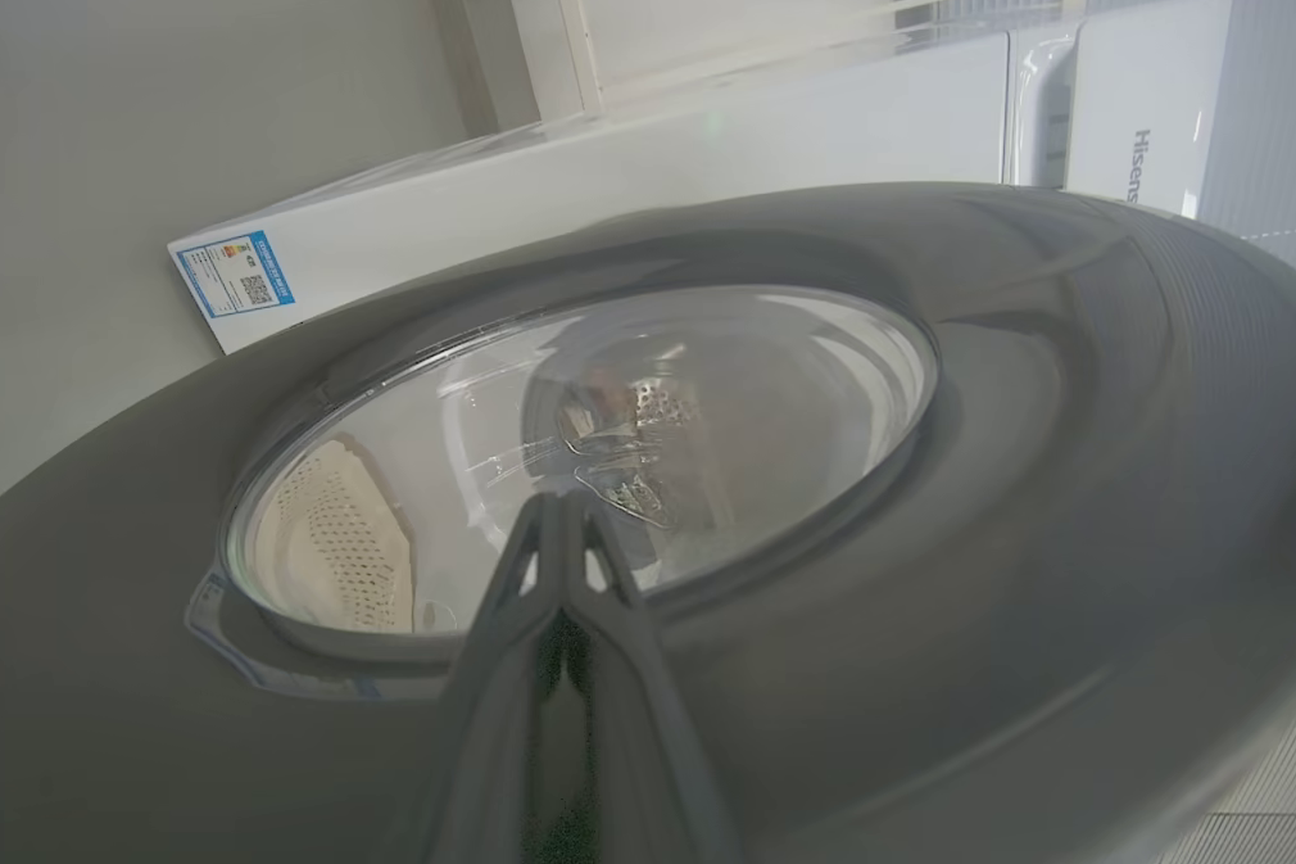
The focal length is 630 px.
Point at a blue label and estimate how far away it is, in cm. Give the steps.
Pixel: (236, 272)
Endpoints: (225, 241), (244, 314)
Apparent span = √((244 − 225)² + (314 − 241)²) = 75 px
Real span ≈ 7.2 cm
Distance from the camera = focal length × real span ÷ apparent span = 630 × 7.2 ÷ 75 = 60.5 cm
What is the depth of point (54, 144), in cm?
48.3
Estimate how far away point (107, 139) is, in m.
0.523
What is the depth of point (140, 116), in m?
0.552
